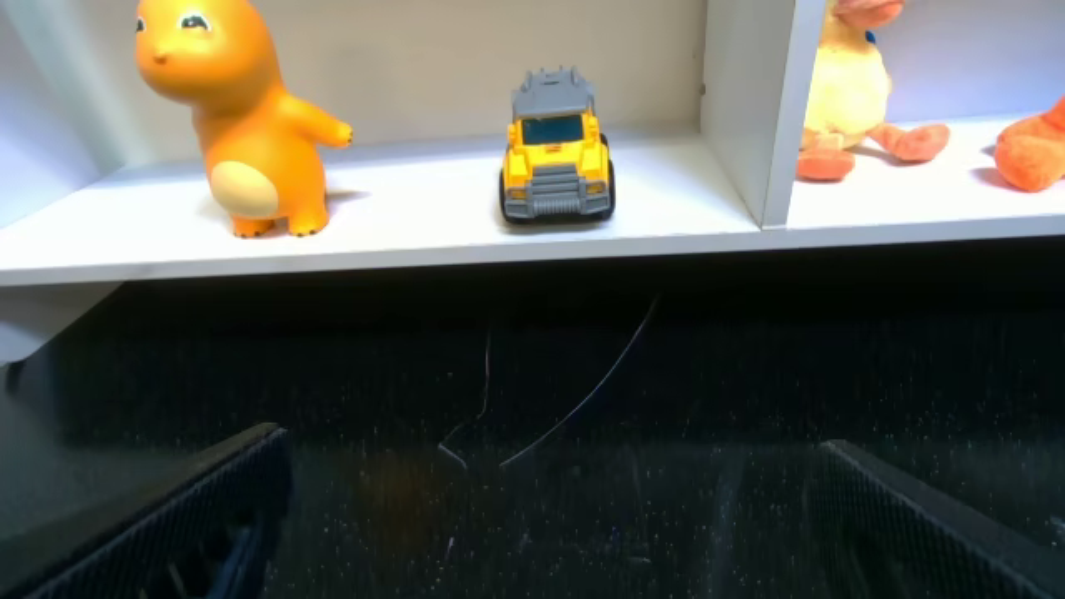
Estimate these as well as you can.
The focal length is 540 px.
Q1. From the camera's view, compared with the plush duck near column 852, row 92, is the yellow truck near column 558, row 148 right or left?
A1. left

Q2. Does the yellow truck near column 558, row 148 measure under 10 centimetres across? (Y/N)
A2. Y

